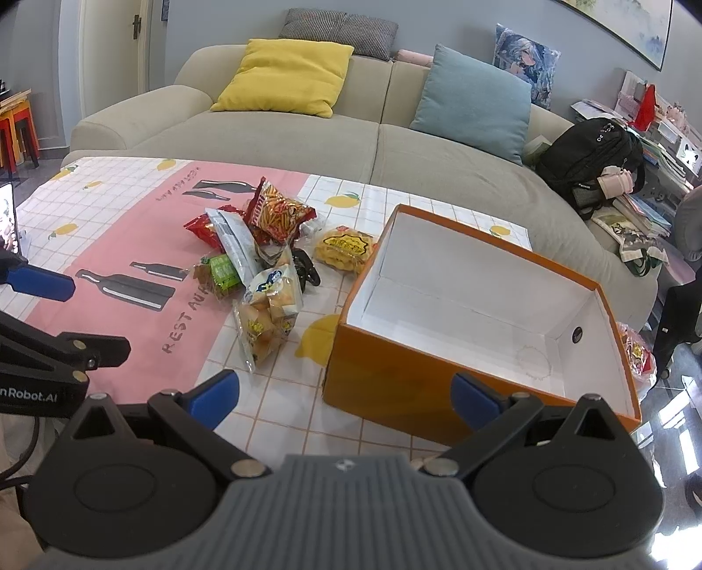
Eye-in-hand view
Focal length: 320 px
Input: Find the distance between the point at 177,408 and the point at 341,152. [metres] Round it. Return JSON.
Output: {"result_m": 0.85}
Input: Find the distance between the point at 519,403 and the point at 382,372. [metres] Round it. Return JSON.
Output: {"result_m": 0.17}
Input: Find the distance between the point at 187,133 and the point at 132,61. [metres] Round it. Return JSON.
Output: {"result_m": 2.33}
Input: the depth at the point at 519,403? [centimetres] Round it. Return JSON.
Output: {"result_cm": 8}
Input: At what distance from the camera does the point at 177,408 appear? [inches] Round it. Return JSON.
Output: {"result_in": 3}
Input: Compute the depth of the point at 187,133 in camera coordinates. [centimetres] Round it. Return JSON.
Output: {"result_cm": 82}
